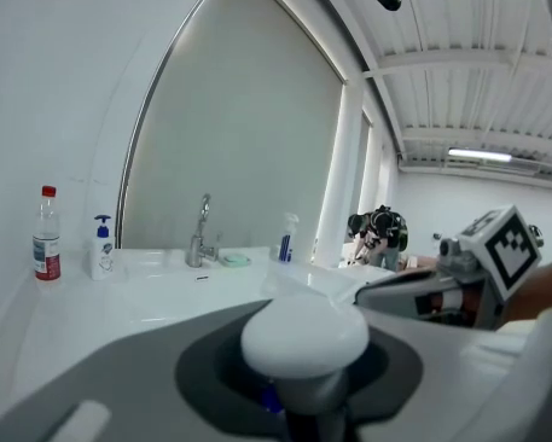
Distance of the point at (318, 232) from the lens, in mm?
About 1760 mm
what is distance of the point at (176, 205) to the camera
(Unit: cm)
About 77.6 cm
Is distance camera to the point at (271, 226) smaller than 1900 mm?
Yes
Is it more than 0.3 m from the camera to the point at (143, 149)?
Yes
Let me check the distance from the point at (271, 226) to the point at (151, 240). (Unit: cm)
About 73.8 cm
